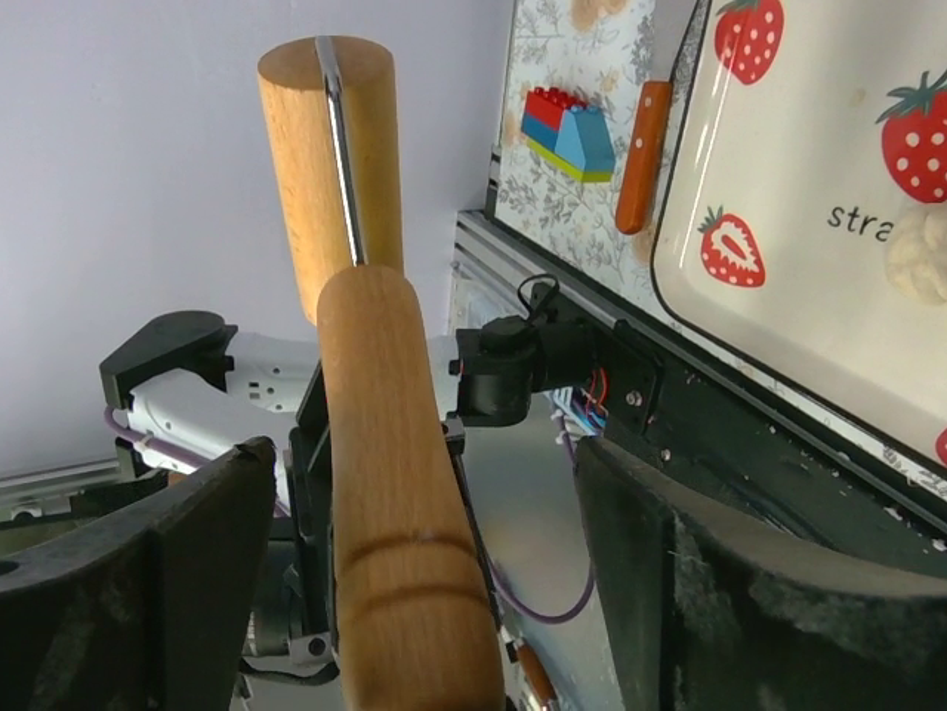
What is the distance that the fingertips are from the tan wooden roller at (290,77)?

It measures 10.5 centimetres.

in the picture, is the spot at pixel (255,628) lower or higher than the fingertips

The spot at pixel (255,628) is lower in the picture.

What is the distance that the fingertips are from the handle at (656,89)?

It measures 43.0 centimetres.

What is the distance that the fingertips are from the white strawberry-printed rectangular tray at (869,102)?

It measures 35.1 centimetres.

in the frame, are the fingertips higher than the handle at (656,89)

No.

